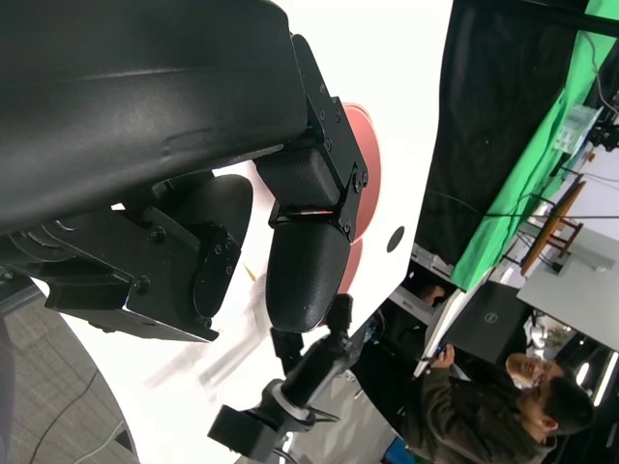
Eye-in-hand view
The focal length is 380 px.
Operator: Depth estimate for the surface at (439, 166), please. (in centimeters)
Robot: Approx. 100.7 centimeters.
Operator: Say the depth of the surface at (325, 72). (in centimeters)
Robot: Approx. 35.4 centimeters.
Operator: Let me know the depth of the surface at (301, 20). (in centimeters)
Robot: Approx. 30.2 centimeters.
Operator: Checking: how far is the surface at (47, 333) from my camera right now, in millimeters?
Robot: Approx. 911 millimeters.
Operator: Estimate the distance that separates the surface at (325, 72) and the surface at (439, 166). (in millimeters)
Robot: Approx. 727 millimeters.
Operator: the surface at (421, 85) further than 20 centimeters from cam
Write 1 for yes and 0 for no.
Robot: 1
